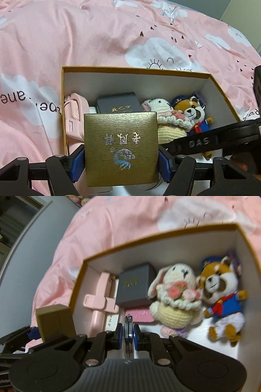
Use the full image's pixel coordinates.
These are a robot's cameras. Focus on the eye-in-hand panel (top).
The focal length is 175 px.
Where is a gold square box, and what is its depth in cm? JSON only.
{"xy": [121, 148], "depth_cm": 12.3}
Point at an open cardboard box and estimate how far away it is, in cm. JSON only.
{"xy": [134, 70], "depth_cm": 28.2}
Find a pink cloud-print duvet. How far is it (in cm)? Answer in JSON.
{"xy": [38, 43], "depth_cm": 30.4}
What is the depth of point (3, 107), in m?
0.25
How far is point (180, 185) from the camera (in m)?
0.07
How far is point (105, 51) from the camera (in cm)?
37.6
